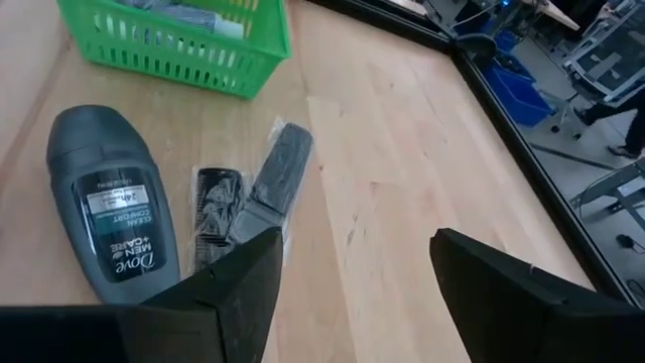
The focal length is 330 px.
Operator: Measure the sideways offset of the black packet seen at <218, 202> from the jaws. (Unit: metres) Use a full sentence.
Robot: In the left-right direction, the black packet seen at <218, 202> is displaced from the claw by 0.079 metres left.
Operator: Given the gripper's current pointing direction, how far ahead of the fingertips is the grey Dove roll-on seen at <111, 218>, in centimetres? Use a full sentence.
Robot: For the fingertips to be even with the grey Dove roll-on seen at <111, 218>, the arm must advance 3.9 centimetres.
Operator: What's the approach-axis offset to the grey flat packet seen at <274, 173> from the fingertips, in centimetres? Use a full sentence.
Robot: The fingertips would draw level with the grey flat packet seen at <274, 173> after a forward move of 13.7 centimetres.
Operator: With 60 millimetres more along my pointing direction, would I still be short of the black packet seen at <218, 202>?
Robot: yes
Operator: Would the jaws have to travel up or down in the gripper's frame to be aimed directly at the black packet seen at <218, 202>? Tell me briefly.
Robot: Move down.
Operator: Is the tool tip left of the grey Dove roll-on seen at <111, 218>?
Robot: no
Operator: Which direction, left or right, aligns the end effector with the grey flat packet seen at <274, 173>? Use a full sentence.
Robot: To bring the tool in line with the grey flat packet seen at <274, 173>, nudge it left.
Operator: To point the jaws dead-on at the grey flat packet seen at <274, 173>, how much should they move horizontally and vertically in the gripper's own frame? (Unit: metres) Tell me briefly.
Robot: Move 0.047 metres left and 0.023 metres down.
